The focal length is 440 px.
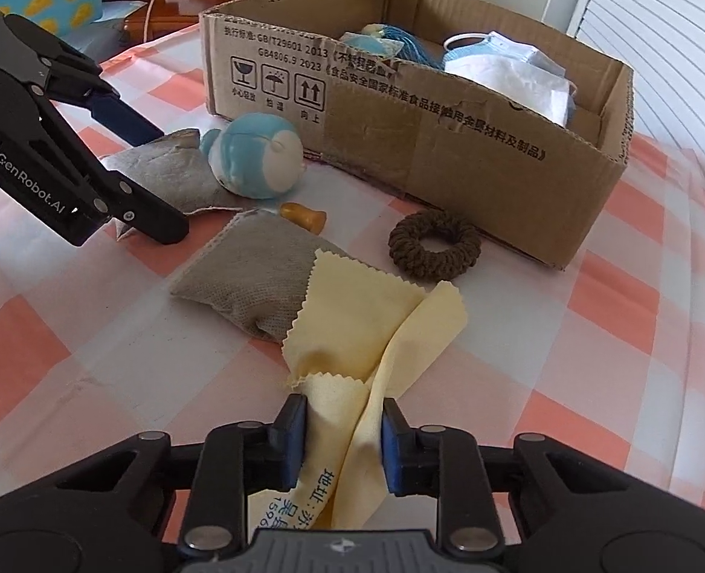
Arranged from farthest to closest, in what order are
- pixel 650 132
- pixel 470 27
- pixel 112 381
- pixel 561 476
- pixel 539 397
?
pixel 650 132, pixel 470 27, pixel 539 397, pixel 112 381, pixel 561 476

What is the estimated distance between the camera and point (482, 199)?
0.228 meters

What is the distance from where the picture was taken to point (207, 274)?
19.0 cm

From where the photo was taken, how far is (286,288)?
0.606 feet

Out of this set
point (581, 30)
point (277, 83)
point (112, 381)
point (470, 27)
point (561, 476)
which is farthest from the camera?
point (581, 30)

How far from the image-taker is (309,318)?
5.86 inches

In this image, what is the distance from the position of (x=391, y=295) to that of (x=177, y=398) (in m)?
0.093

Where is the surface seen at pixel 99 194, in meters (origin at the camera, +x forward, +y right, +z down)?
(0.155, -0.099, -0.037)

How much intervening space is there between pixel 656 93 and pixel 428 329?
0.607 m

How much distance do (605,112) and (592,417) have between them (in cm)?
30.8

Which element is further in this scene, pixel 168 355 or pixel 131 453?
pixel 168 355

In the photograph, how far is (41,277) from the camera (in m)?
0.193

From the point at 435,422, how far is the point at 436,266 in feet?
0.247

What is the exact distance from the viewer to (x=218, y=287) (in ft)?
0.609

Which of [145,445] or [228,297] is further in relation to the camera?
[228,297]

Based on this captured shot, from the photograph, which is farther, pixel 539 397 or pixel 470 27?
pixel 470 27

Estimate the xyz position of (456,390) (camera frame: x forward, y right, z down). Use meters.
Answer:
(0.184, 0.044, 0.044)

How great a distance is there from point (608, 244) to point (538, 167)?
103 millimetres

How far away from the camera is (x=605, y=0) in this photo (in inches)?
25.38

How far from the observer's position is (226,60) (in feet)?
0.816

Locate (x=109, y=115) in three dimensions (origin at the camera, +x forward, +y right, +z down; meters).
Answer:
(0.232, -0.146, -0.105)

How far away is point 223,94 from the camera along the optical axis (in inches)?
10.69

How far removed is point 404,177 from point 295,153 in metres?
0.062
